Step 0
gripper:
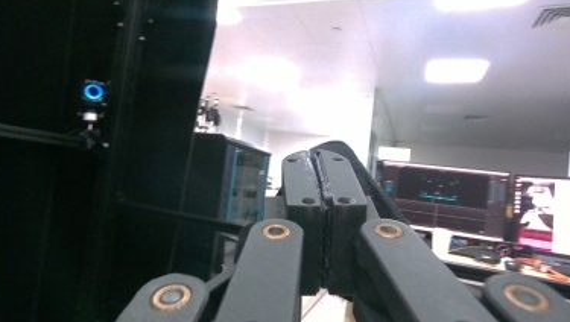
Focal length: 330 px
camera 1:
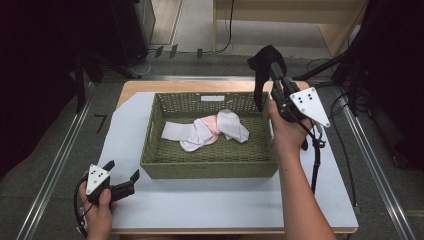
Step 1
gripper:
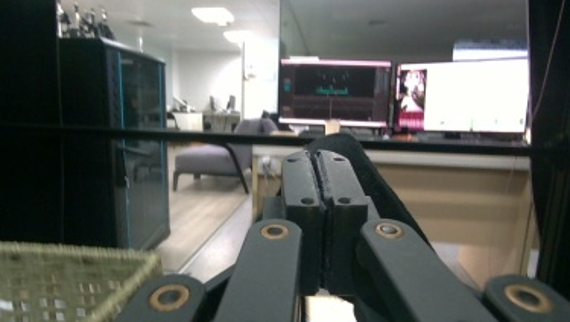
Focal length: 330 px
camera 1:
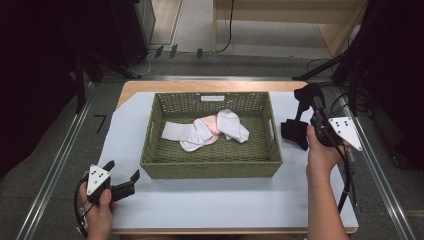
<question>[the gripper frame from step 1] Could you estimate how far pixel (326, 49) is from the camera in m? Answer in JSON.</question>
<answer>{"estimate_m": 5.09}</answer>
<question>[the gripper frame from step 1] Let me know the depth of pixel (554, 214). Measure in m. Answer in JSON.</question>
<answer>{"estimate_m": 1.01}</answer>
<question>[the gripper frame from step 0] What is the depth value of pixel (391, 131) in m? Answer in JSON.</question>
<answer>{"estimate_m": 5.63}</answer>
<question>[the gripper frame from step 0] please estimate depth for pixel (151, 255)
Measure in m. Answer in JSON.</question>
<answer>{"estimate_m": 1.36}</answer>
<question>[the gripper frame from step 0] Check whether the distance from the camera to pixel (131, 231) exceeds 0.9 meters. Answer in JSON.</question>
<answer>{"estimate": true}</answer>
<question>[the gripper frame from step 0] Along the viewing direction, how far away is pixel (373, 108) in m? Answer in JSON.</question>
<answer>{"estimate_m": 4.99}</answer>
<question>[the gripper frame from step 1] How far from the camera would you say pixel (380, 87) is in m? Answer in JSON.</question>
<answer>{"estimate_m": 1.76}</answer>
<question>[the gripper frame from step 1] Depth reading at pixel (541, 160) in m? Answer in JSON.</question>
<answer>{"estimate_m": 1.00}</answer>
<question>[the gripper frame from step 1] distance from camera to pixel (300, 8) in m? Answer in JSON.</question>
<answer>{"estimate_m": 4.87}</answer>
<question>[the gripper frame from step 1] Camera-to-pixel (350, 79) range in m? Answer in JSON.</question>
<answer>{"estimate_m": 1.77}</answer>
